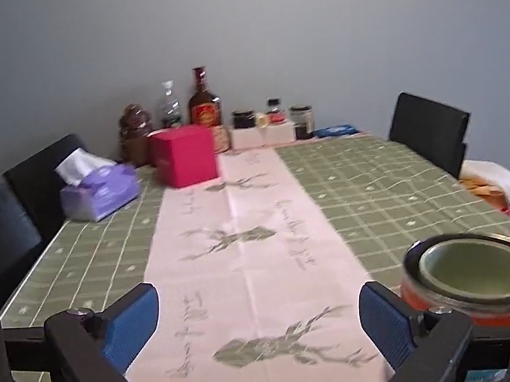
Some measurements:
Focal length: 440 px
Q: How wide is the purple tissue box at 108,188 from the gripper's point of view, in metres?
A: 0.093 m
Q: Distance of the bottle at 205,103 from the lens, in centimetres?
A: 126.6 cm
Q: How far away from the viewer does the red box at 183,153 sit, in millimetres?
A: 975 mm
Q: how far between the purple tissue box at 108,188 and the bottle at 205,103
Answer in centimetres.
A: 49.7 cm
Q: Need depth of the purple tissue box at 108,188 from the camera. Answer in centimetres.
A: 86.3 cm
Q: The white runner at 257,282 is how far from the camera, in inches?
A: 22.1 in
